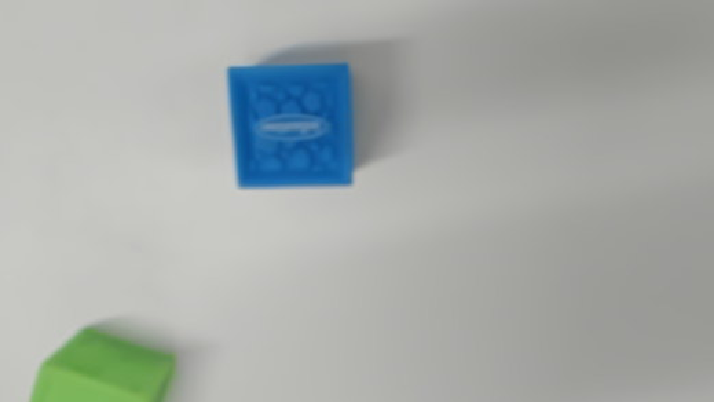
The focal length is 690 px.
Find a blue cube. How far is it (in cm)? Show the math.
Location: (292, 109)
Edges: (289, 65), (294, 185)
Size in pixels = sqrt((294 - 289)**2 + (185 - 65)**2) = 120 px
Real size ~ 5.3 cm
Depth = focal length * real size / size in pixels = 690 * 5.3 / 120 = 30.5 cm
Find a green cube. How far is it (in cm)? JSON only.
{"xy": [99, 388], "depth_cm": 34.6}
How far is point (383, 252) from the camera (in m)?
0.378
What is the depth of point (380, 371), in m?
0.394
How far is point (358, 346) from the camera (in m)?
0.391
